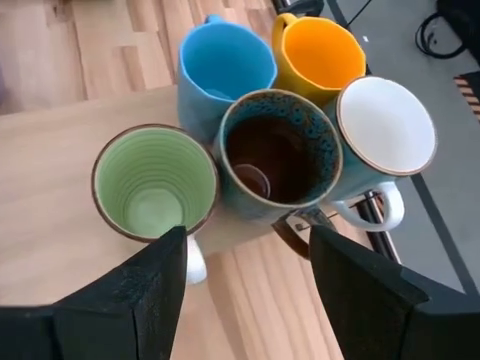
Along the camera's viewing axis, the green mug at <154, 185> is 26 centimeters out.
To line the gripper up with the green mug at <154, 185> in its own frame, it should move 6 centimeters left and 4 centimeters down.
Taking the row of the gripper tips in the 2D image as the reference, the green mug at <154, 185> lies above it.
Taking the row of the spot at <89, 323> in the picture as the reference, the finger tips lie above it.
